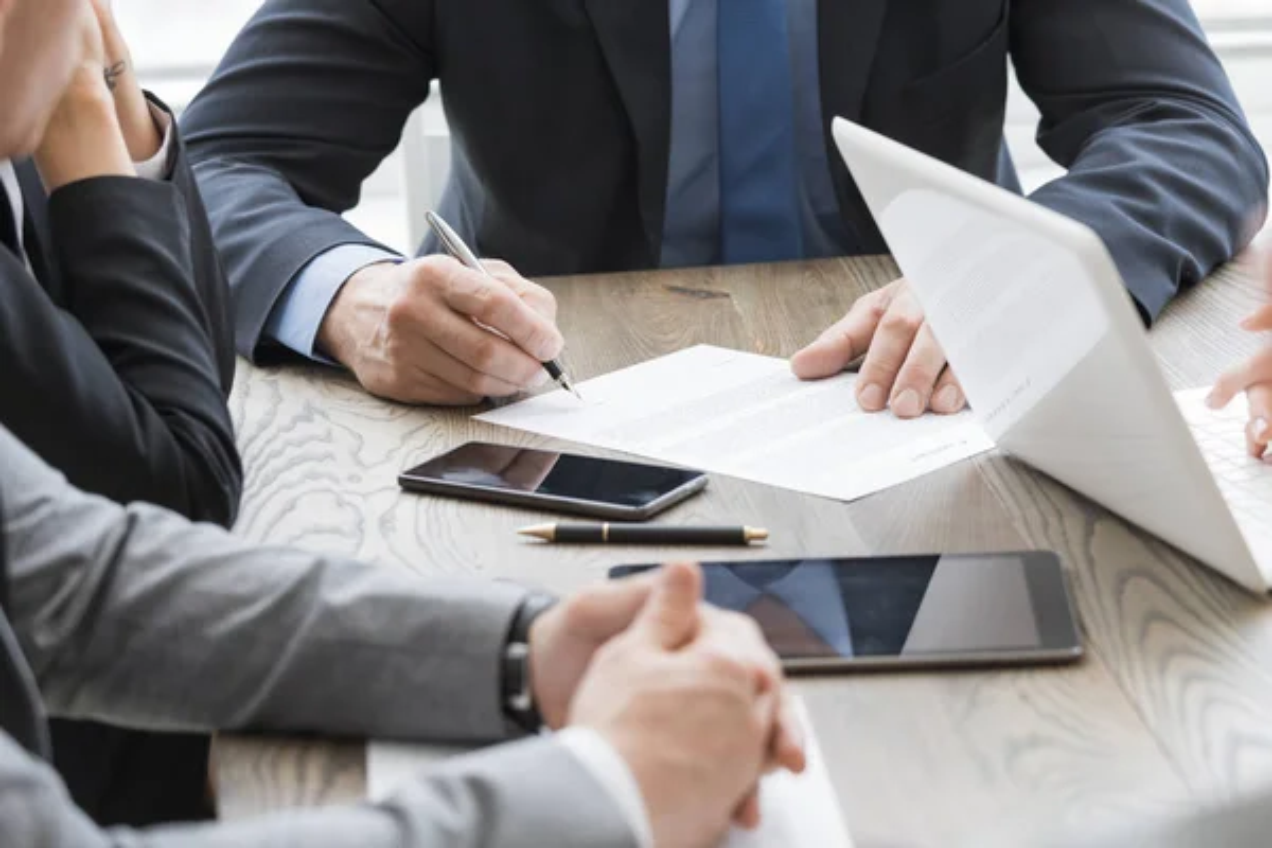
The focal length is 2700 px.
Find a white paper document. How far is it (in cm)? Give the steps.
Location: (749, 422)
Edges: (478, 418), (986, 448)
Size in the image = sqrt((986 - 478)^2 + (448 - 418)^2) = 509 px
True size ≈ 28.7 cm
Distance = focal length * true size / size in the image = 2700 * 28.7 / 509 = 152.2 cm
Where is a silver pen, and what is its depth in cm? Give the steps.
Location: (475, 266)
Edges: (429, 213), (579, 399)
Size in the image = sqrt((579 - 429)^2 + (399 - 213)^2) = 239 px
True size ≈ 14.7 cm
Distance = focal length * true size / size in the image = 2700 * 14.7 / 239 = 166.1 cm
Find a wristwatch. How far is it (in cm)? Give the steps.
Location: (522, 664)
Edges: (518, 726), (533, 594)
Size in the image = sqrt((533 - 518)^2 + (726 - 594)^2) = 133 px
True size ≈ 5.8 cm
Distance = focal length * true size / size in the image = 2700 * 5.8 / 133 = 117.7 cm
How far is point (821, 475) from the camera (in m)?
1.429
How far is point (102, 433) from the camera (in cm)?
137.4
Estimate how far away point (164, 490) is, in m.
1.389
